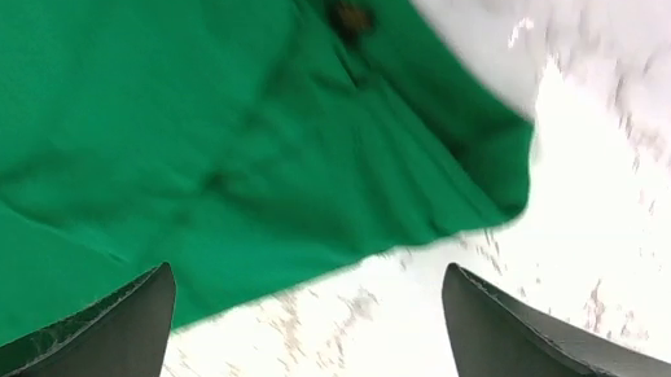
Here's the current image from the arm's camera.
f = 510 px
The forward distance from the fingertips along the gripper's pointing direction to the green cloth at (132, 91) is 11 centimeters.
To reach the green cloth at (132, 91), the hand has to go left.
